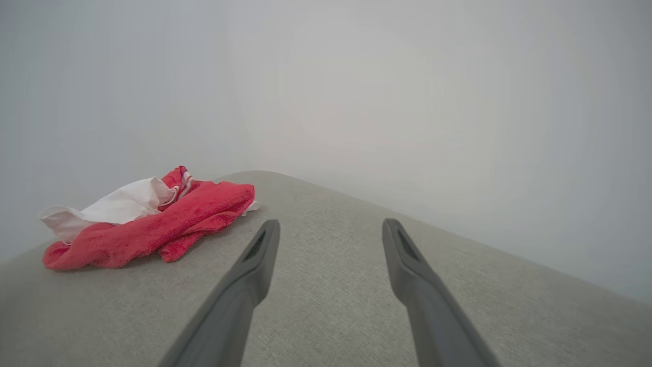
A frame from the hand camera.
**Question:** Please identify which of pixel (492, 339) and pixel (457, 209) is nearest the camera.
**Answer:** pixel (492, 339)

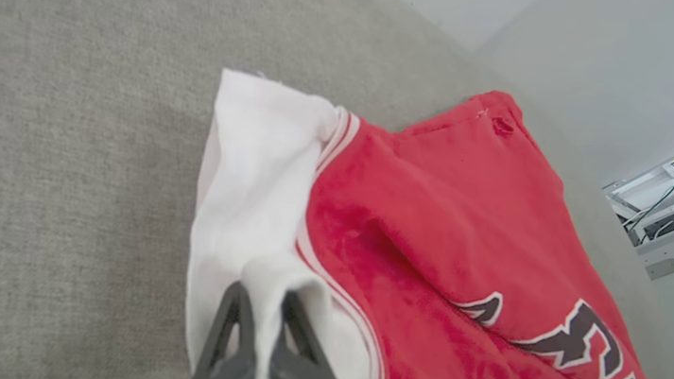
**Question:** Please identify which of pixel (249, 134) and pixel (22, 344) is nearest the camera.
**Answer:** pixel (22, 344)

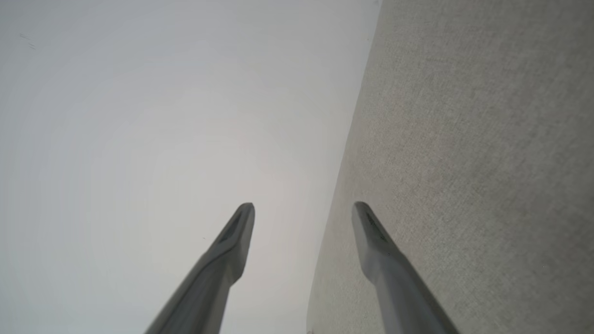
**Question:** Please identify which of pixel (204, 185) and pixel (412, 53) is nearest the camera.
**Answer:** pixel (412, 53)

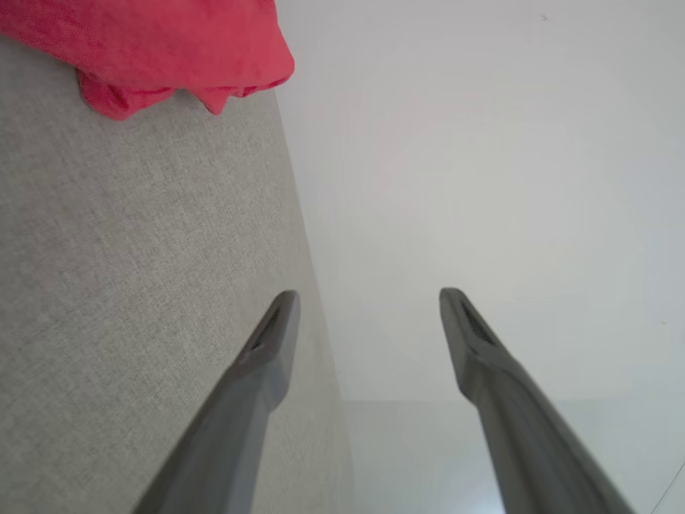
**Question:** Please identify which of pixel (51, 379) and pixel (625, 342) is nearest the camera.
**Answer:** pixel (51, 379)

